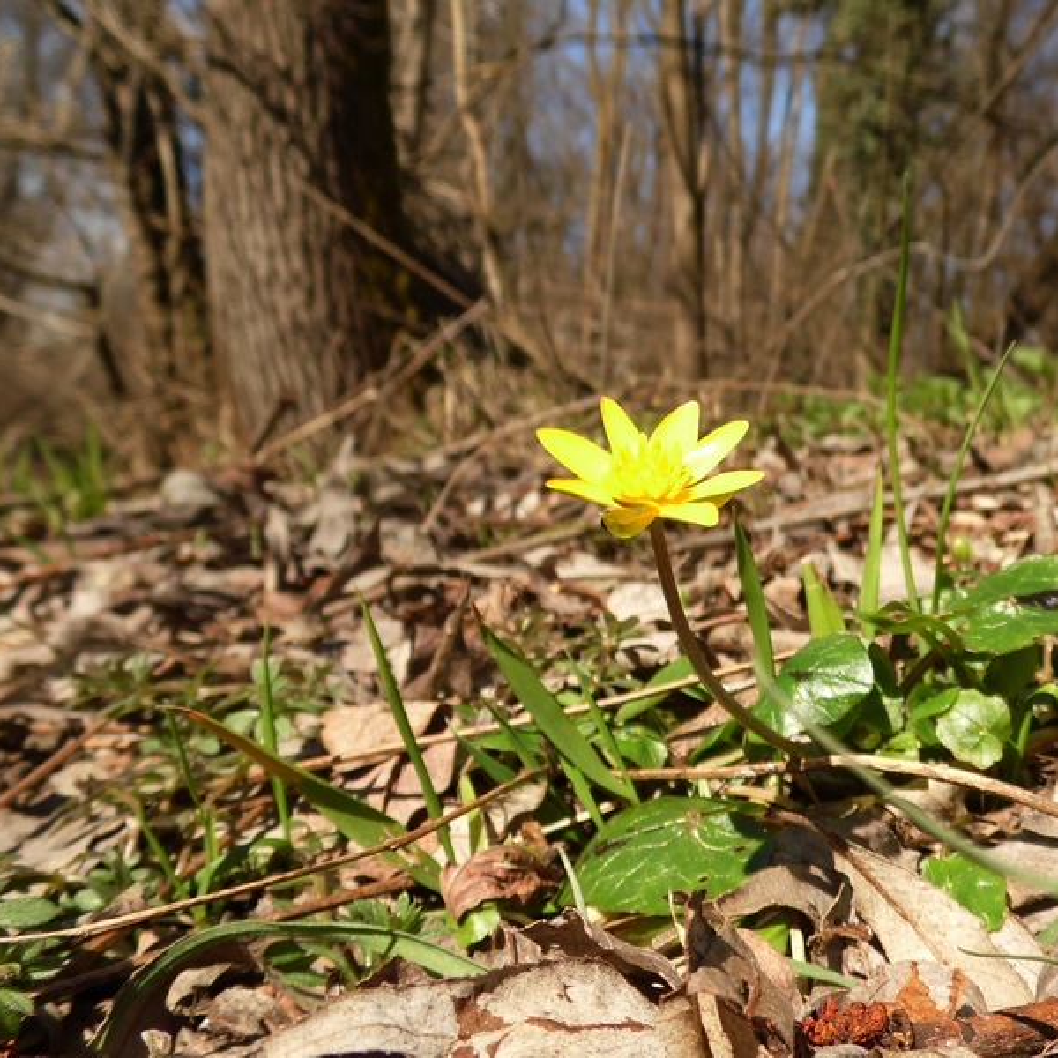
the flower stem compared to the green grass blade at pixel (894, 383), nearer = The flower stem
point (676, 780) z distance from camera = 18.7 cm
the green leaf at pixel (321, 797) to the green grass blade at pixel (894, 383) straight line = 12.3 cm
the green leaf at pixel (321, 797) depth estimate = 17.7 cm
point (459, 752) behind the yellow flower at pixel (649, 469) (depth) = 5.9 cm
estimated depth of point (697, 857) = 16.4 cm
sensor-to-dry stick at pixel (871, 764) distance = 16.6 cm
